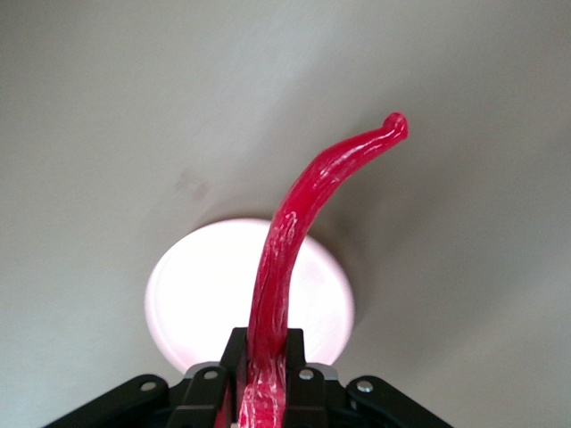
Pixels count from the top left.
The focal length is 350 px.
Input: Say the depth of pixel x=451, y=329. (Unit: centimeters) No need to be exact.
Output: Pixel x=451, y=329 appears at a camera distance of 36 cm.
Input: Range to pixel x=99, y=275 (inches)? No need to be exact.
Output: Seen from the camera, pixel x=99, y=275 lies at a depth of 14 in.
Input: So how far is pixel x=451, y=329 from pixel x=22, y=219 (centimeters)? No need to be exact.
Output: A straight line from pixel x=451, y=329 to pixel x=22, y=219 would be 45 cm long.
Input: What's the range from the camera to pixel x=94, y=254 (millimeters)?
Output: Pixel x=94, y=254 appears at a camera distance of 351 mm.
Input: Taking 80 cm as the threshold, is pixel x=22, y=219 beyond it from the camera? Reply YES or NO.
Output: NO
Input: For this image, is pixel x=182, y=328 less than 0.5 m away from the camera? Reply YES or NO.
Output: YES
